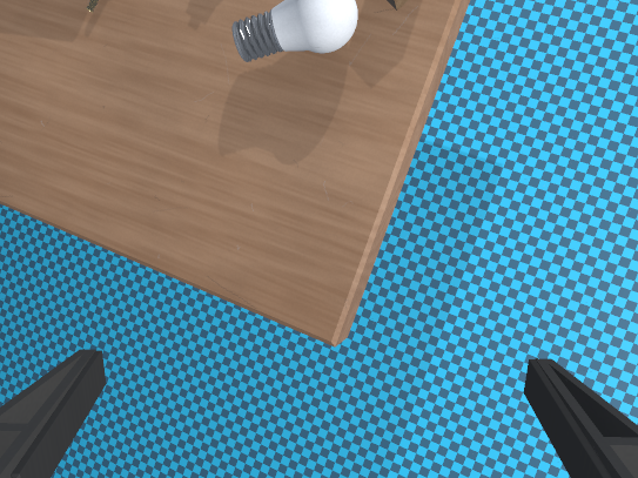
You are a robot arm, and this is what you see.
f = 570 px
How far does the spot at 315,369 sit from the bulb located at 301,22? I need it in centimeters.
86.4

How far does the spot at 253,406 sit from the spot at 88,438? I need it in centimeters.
35.6

How far does the spot at 308,79 sit from the spot at 60,177? I need it in centimeters.
12.6

How far does the spot at 491,281 sit from the spot at 99,68? I need it in centimeters.
79.9

Is distance camera to the bulb located at 301,22 smaller than 50 centimeters?
Yes

